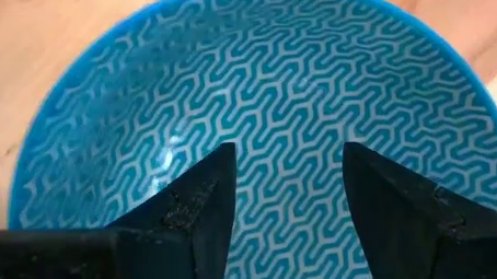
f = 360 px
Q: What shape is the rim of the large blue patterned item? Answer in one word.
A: Round
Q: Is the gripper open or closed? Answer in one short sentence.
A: The gripper is open.
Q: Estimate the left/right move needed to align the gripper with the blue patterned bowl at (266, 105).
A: Left by 7 millimetres.
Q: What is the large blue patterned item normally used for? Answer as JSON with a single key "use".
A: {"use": "holding food"}
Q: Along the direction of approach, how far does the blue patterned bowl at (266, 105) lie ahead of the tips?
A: 35 millimetres.
